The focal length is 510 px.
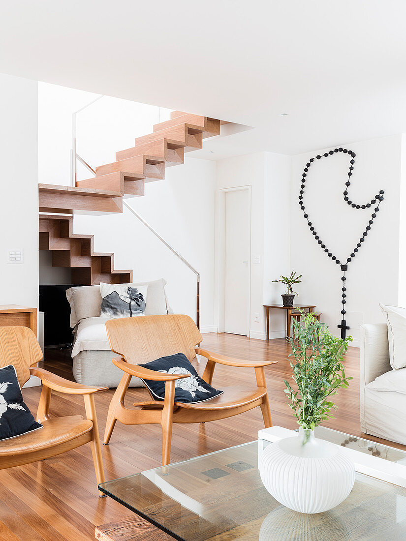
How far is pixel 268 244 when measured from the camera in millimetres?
7117

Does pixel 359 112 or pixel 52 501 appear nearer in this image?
pixel 52 501

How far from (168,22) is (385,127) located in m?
3.37

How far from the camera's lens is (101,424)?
11.2 ft

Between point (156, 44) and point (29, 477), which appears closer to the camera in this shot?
point (29, 477)

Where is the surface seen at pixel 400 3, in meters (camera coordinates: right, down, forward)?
(1.15, -1.56, 2.99)

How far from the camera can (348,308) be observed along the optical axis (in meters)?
6.57

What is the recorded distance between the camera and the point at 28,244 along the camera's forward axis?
448cm

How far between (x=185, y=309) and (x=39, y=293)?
1.77 meters

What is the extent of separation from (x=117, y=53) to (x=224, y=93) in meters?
1.16

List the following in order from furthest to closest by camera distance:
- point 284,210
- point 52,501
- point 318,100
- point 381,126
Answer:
point 284,210 > point 381,126 > point 318,100 > point 52,501

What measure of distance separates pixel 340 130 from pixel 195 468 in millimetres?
4911

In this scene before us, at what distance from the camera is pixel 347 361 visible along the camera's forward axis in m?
5.61

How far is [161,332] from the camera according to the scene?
3270 mm

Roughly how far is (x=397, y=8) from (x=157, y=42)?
5.05ft

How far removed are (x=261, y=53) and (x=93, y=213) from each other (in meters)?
2.79

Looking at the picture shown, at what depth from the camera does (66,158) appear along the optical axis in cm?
638

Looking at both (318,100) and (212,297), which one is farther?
(212,297)

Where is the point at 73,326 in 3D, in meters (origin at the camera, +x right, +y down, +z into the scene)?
(-1.22, 0.53, 4.84)

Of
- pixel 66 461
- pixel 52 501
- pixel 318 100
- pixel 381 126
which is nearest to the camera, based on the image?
pixel 52 501

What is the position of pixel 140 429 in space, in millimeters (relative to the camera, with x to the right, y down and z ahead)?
(-410, 1041, 3363)

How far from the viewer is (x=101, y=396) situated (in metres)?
4.23

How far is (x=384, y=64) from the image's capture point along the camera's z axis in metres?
3.92
